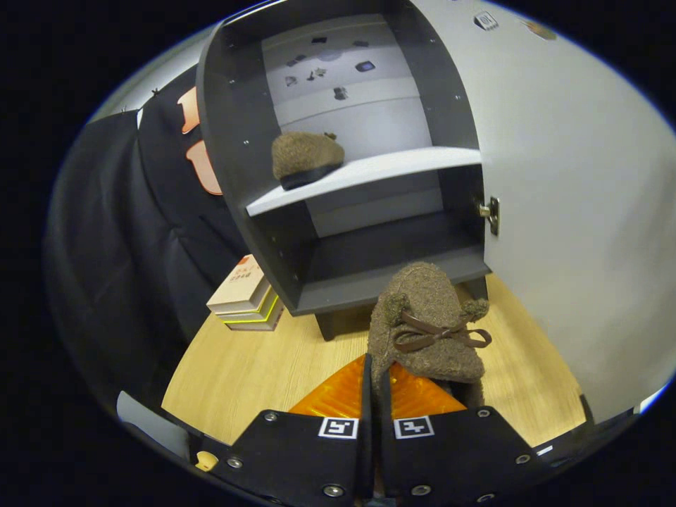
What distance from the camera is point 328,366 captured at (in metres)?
0.383

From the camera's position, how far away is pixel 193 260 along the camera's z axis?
3.532 feet

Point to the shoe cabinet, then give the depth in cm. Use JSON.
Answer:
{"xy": [255, 184], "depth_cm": 34.0}

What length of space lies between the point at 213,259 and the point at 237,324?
2.232 feet

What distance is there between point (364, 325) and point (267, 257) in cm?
25.2

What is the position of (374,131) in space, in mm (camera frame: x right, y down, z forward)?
(74, -336, 475)

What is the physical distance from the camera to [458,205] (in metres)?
0.434

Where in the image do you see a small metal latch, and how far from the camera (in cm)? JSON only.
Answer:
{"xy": [490, 213], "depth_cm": 25.9}

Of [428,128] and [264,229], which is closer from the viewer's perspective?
[264,229]

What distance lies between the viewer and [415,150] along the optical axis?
455 millimetres

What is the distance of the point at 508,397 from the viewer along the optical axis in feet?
0.644

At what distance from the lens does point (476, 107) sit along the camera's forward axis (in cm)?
18.9

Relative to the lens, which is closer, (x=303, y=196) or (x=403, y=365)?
(x=403, y=365)

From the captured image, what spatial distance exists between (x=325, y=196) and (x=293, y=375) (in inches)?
18.87

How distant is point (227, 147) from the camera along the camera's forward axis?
27.2 cm

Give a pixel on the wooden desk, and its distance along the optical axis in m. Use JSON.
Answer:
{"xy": [241, 367], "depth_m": 0.443}

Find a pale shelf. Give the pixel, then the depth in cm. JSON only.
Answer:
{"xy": [395, 170], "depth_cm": 26.7}

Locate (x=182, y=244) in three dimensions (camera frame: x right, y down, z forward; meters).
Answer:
(-0.847, -0.063, 1.037)

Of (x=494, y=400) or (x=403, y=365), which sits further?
(x=494, y=400)

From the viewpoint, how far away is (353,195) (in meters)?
0.571

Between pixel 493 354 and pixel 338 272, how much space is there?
1.093 ft
